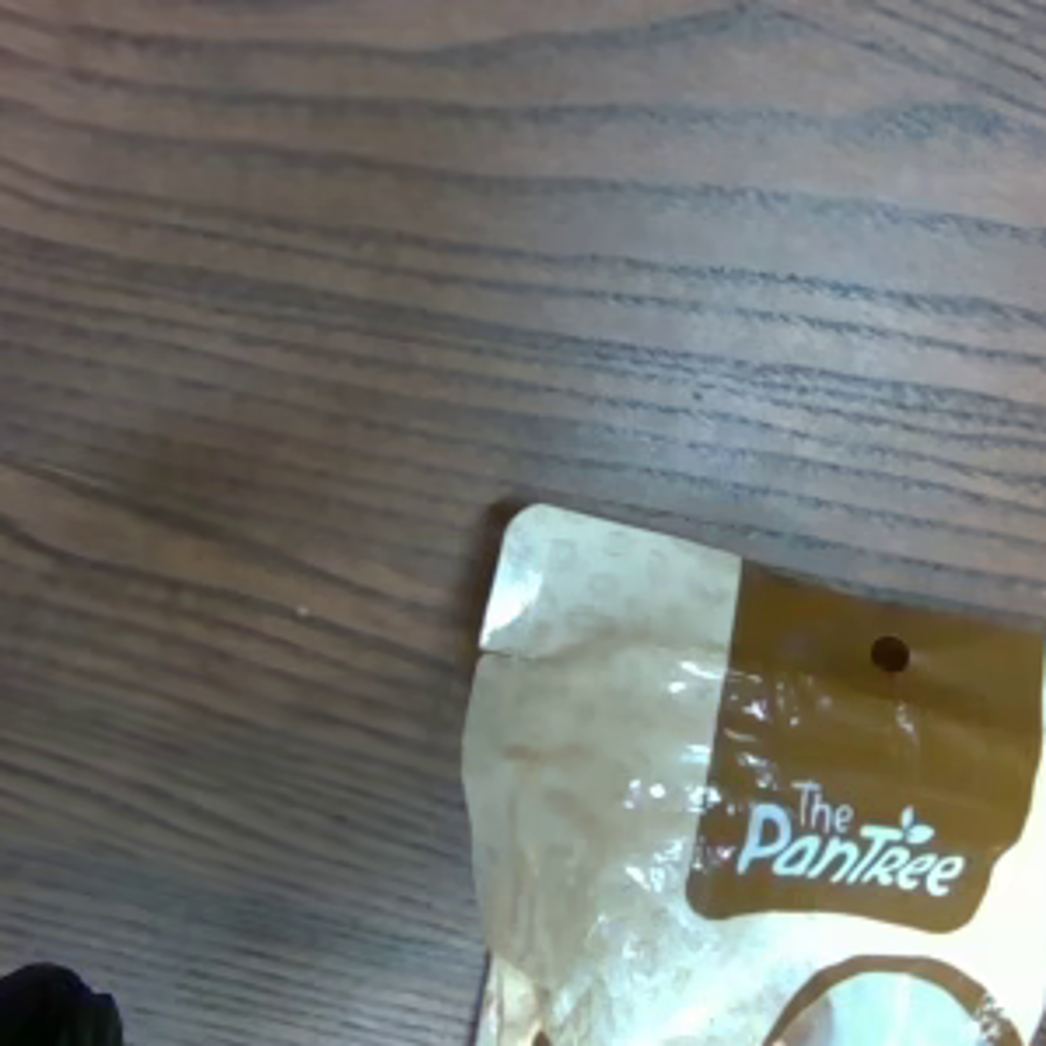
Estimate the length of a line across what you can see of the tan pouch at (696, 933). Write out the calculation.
Real size: about 12.6 cm
Edges: (477, 879), (1037, 1019)
Size in the image = sqrt((1037 - 477)^2 + (1019 - 879)^2) = 577 px
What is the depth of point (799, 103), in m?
0.21
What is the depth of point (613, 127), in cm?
20.8
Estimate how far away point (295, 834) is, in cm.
22.8
